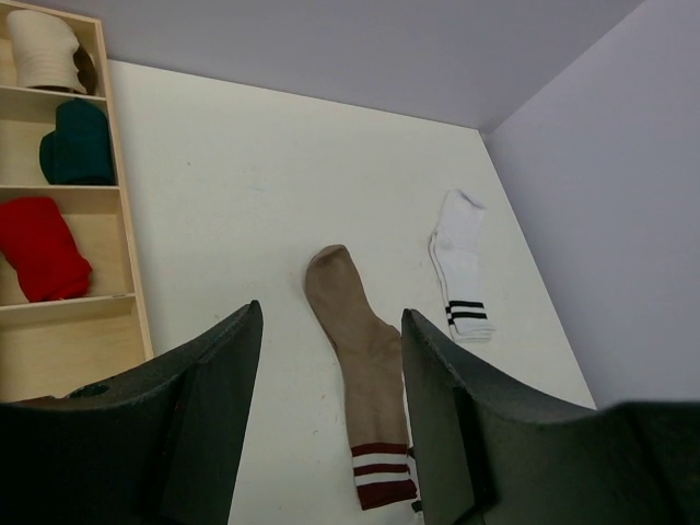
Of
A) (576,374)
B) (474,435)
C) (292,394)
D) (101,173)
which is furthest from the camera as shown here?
(576,374)

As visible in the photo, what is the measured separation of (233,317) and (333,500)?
1.275 ft

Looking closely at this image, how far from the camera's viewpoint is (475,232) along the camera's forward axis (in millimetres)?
738

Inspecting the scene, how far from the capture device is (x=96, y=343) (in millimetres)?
388

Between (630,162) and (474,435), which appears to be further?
(630,162)

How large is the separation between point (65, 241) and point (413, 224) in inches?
18.30

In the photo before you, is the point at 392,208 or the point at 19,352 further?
the point at 392,208

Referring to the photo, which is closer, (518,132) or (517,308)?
(517,308)

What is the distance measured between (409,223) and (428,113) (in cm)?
26.1

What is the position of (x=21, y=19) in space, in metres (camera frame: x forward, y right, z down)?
(0.423, -0.325, -0.245)

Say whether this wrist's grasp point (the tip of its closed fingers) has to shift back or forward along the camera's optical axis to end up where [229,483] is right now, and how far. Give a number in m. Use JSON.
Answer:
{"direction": "back", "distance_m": 0.037}

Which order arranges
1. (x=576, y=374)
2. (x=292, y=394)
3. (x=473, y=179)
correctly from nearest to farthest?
(x=292, y=394) < (x=576, y=374) < (x=473, y=179)

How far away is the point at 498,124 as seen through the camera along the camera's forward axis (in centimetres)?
90.1

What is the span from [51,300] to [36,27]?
28.4 cm

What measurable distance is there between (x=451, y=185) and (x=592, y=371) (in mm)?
424

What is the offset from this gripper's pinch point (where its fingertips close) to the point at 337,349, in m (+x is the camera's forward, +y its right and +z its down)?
(0.364, -0.007, 0.083)

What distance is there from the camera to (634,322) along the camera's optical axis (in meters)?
0.706

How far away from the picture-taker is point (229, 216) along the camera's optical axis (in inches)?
20.29

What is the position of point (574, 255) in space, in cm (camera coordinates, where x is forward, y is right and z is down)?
(78.6, 41.8, -1.8)

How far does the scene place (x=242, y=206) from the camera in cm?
53.0

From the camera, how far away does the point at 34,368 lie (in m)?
0.358

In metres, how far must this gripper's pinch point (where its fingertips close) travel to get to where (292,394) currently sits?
0.345

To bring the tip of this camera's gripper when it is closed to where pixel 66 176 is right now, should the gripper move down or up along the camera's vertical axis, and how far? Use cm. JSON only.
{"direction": "up", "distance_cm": 10.1}

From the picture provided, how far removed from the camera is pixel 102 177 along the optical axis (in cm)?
40.7

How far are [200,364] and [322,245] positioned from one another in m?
0.480

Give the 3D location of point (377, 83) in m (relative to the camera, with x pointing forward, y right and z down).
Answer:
(0.693, 0.048, -0.295)

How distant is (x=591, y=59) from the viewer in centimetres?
74.3
